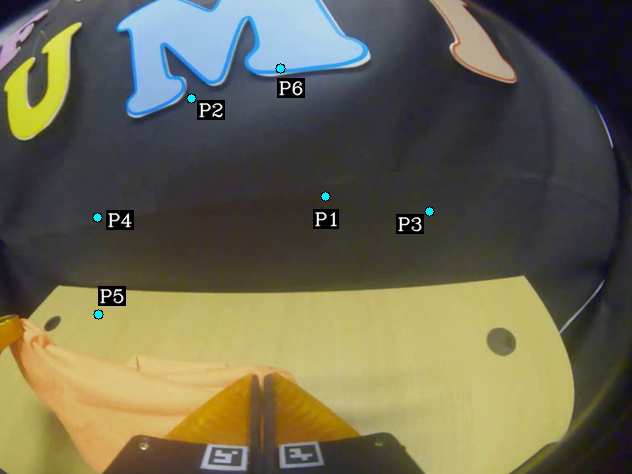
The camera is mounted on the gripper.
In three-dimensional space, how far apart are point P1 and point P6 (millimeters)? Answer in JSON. {"estimate_mm": 200}
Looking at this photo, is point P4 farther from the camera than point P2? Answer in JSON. {"estimate": true}
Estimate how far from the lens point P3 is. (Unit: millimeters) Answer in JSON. {"estimate_mm": 351}
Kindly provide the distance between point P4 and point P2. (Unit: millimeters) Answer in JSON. {"estimate_mm": 301}
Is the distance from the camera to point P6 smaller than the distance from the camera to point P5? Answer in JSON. {"estimate": true}
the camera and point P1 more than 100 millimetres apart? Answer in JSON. {"estimate": true}
